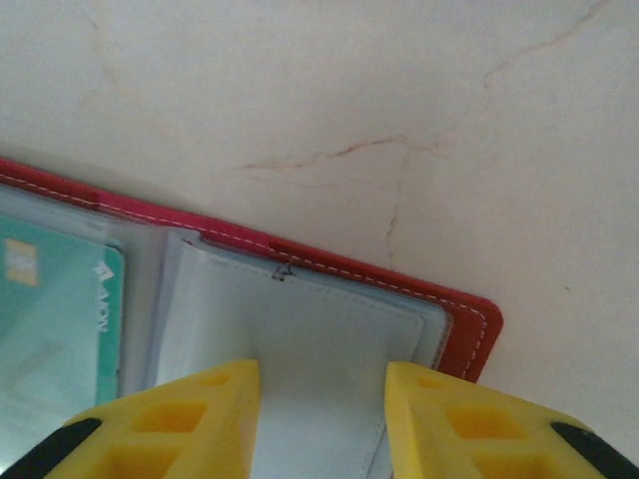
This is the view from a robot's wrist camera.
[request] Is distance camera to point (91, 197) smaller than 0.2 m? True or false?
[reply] true
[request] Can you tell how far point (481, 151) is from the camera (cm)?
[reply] around 8.3 cm
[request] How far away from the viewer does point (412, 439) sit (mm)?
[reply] around 70 mm
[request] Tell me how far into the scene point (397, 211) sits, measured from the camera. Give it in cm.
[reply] around 8.9 cm
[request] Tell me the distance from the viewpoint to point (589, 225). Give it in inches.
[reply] around 3.3 in
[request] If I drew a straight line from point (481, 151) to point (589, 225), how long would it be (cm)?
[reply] around 2.9 cm
